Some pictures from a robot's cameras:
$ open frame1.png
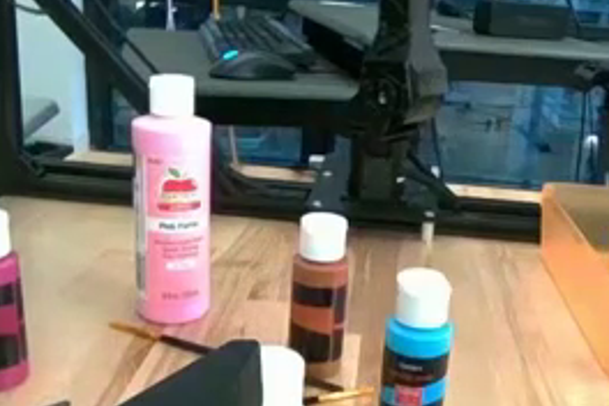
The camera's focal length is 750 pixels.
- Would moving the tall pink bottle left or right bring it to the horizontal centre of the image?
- Right.
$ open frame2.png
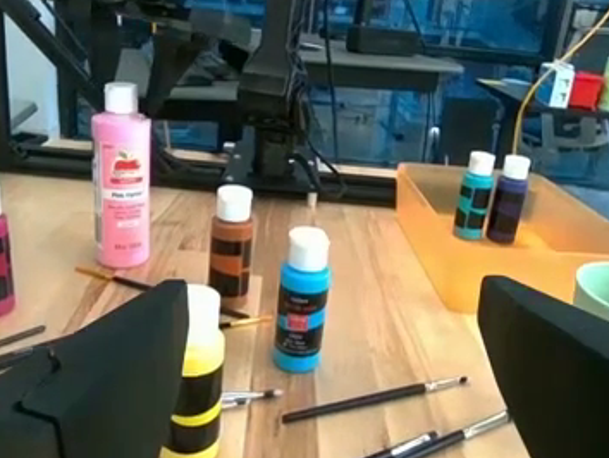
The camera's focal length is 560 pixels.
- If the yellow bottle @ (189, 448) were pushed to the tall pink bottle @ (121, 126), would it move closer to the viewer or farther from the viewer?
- Farther.
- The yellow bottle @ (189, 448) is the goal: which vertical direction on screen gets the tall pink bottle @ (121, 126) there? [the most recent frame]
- Down.
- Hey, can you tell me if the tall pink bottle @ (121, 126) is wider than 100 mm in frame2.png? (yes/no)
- No.
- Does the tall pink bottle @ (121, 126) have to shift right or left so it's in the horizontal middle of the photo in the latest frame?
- Right.
